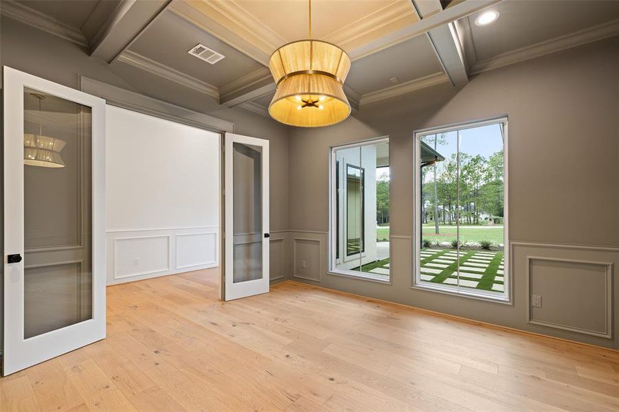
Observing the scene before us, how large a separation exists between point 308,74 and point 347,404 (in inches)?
83.7

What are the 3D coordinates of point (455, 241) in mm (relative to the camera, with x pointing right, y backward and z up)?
(1873, -3545, -453)

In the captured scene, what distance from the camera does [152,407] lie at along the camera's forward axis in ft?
5.88

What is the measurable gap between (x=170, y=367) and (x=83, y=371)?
65 centimetres

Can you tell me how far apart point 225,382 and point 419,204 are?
3.04m

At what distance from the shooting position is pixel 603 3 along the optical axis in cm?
229

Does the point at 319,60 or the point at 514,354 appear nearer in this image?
the point at 319,60

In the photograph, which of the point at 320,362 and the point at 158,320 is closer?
the point at 320,362

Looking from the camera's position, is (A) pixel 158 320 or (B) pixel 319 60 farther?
(A) pixel 158 320

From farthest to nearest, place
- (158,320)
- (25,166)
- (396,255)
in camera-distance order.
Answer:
(396,255)
(158,320)
(25,166)

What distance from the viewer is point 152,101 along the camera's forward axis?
10.6 ft

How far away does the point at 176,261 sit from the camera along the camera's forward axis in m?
5.65

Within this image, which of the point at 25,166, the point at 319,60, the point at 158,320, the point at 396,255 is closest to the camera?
the point at 319,60

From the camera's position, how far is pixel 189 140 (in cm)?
606

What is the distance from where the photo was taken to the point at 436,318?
130 inches

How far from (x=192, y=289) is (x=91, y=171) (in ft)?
8.21

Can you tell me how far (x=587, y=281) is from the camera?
2.67 m

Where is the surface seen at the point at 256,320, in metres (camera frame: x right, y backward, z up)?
(-0.61, -3.22, -1.33)

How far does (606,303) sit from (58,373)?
4.75m

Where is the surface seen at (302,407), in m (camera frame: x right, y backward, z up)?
(-0.04, -1.79, -1.31)

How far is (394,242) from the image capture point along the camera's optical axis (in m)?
3.84

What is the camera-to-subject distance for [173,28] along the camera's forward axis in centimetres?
258

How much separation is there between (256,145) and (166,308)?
102 inches
